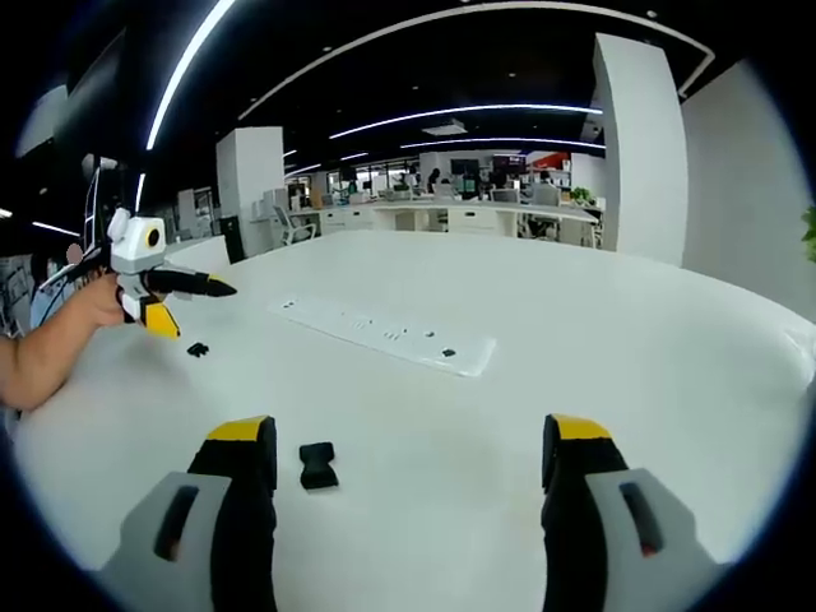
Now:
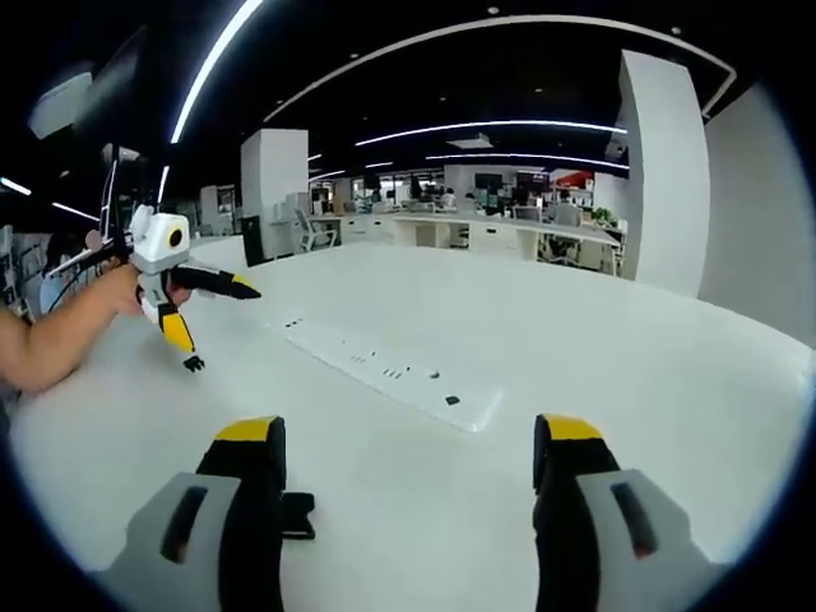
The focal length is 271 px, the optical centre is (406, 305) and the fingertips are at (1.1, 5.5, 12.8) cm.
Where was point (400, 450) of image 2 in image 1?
[407, 396]
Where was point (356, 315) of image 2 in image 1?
[350, 292]
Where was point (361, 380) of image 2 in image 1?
[361, 344]
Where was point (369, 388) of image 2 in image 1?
[369, 349]
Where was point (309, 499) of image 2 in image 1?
[329, 448]
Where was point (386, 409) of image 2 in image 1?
[389, 364]
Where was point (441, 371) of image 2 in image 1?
[436, 331]
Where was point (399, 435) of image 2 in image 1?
[404, 384]
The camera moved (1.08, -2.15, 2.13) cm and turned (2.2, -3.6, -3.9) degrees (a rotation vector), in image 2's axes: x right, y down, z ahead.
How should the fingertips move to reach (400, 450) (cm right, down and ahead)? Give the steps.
Same point in image 1: (407, 396)
Lens distortion: too large to triangulate
Depth ≈ 15.2 cm
Right of the camera ≈ -0.3 cm
Down from the camera ≈ 9.1 cm
Offset = (right, down, depth) - fingertips = (-0.3, 9.1, 15.2) - (1.1, 5.5, 12.8) = (-1.4, 3.6, 2.4) cm
Between the fingers? no
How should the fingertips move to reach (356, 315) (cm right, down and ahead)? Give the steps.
Same point in image 1: (350, 292)
Lens distortion: small
Corrected for the turn = (350, 292) rotated by (-2.2, 3.6, 3.9) degrees = (368, 299)
Disparity in y = 299 - 315 = -16 px
Pixels from centre = 299 - 305 = -6 px
Depth = (focal length * move down - pixels from centre * move ahead) / disparity = (271 * (-2.15) - (-6) * 2.13) / (-16) = (-582.65 - (-12.78)) / (-16) = -569.87 / (-16) = 35.6 cm
Right of the camera = (x - centre x) * depth / focal length = (356 - 406) * 35.6 / 271 = -6.6 cm
Down from the camera = (y - centre y) * depth / focal length = (315 - 305) * 35.6 / 271 = 1.3 cm
Offset = (right, down, depth) - fingertips = (-6.6, 1.3, 35.6) - (1.1, 5.5, 12.8) = (-7.7, -4.2, 22.8) cm
Between the fingers? no
